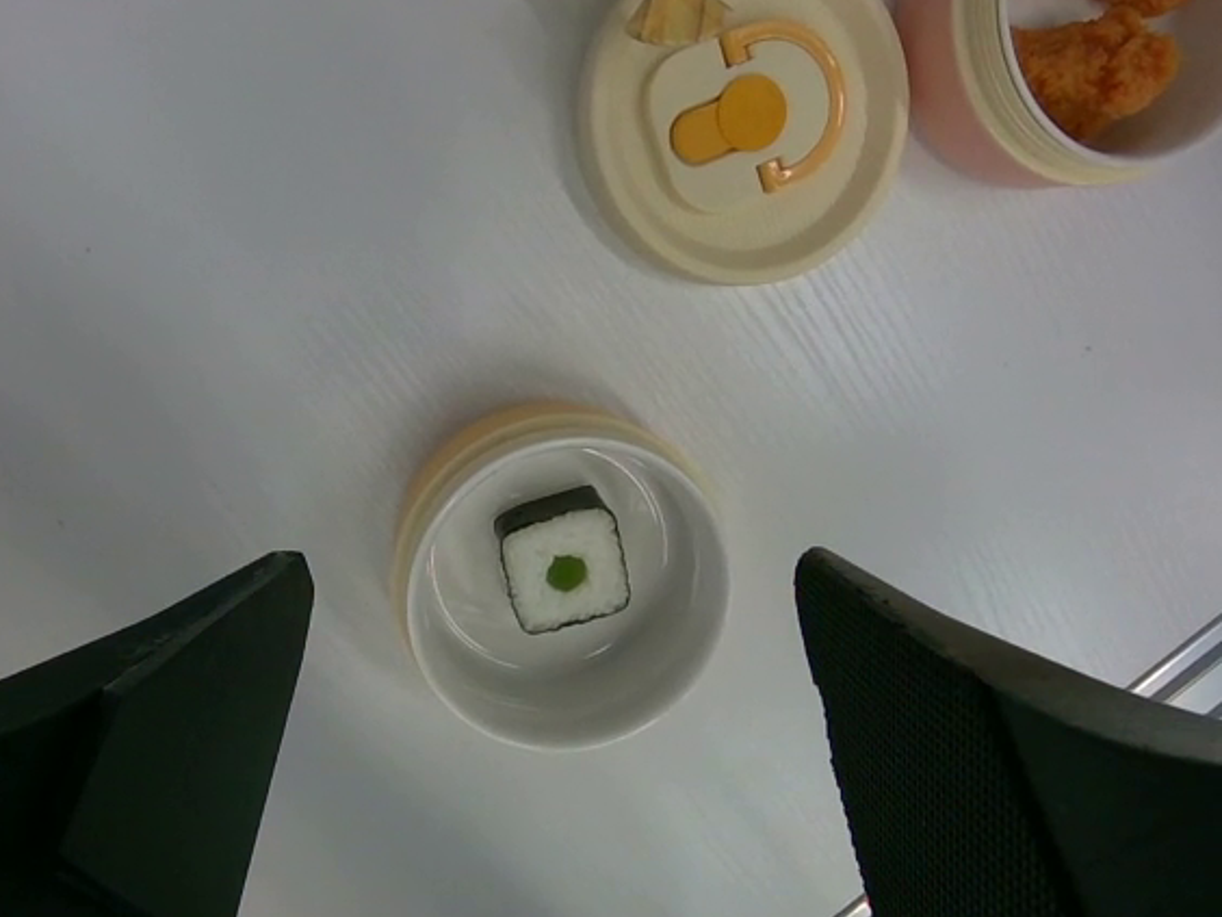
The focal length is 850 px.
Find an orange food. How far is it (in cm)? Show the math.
Pixel: (1095, 72)
Endpoints: (1077, 22), (1130, 114)
Apparent size = √((1130 - 1077)² + (114 - 22)²) = 106 px
Real size ≈ 3.7 cm
Distance = focal length · real size / apparent size = 850 · 3.7 / 106 = 29.7 cm
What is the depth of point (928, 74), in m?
0.288
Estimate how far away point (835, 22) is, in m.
0.288
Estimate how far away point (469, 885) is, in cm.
35.5
